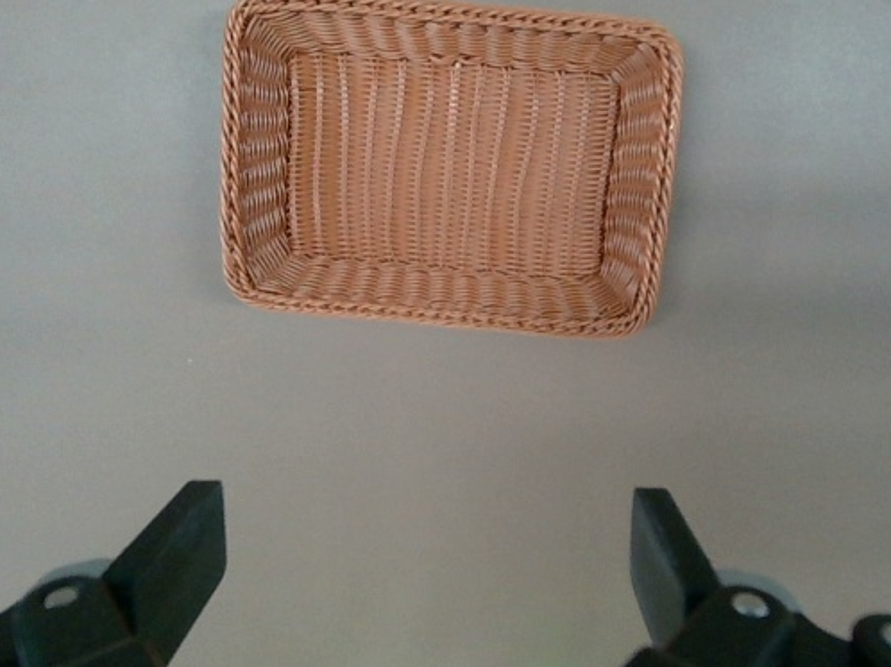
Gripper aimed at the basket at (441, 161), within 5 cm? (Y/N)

N

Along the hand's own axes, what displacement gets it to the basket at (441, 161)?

1.7 cm to the left, 11.1 cm up and 43.4 cm forward

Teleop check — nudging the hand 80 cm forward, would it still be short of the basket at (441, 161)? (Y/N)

N

